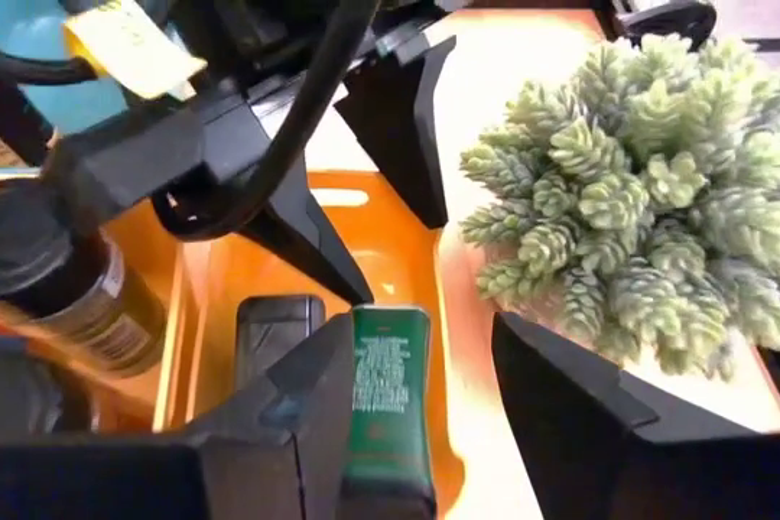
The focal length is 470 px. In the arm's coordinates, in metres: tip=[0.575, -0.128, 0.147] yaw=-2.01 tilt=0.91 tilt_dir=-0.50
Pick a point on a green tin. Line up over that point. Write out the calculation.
Green tin: at (386, 397)
Spot straight below the gripper: (398, 385)
Offset right in the image ≈ -0.004 m
Offset up in the image ≈ -0.004 m
Image right, in the arm's axes = (cos(yaw), sin(yaw)) = (cos(-2.01), sin(-2.01)) = (-0.425, -0.905)
Image up, in the arm's axes = (-sin(yaw), cos(yaw)) = (0.905, -0.425)
Move = offset right × image right + offset up × image up = -0.004 × (-0.425, -0.905) + (-0.004) × (0.905, -0.425) = (-0.002, 0.005) m
Target = tip + move = (0.575, -0.128) + (-0.002, 0.005) = (0.573, -0.123) m
Length of the move = √((-0.002)² + 0.005²) = 0.005 m
Lined up already (within 0.02 m)? 0.005 < 0.02, so yes
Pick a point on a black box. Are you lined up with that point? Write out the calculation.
Black box: at (275, 331)
Spot straight below the gripper: (398, 385)
Offset right in the image ≈ -0.041 m
Offset up in the image ≈ 0.023 m
Image right, in the arm's axes = (cos(yaw), sin(yaw)) = (cos(-2.01), sin(-2.01)) = (-0.425, -0.905)
Image up, in the arm's axes = (-sin(yaw), cos(yaw)) = (0.905, -0.425)
Move = offset right × image right + offset up × image up = -0.041 × (-0.425, -0.905) + 0.023 × (0.905, -0.425) = (0.038, 0.027) m
Target = tip + move = (0.575, -0.128) + (0.038, 0.027) = (0.613, -0.101) m
Length of the move = √(0.038² + 0.027²) = 0.047 m
Lined up (within 0.02 m)? 0.047 ≥ 0.02, so no
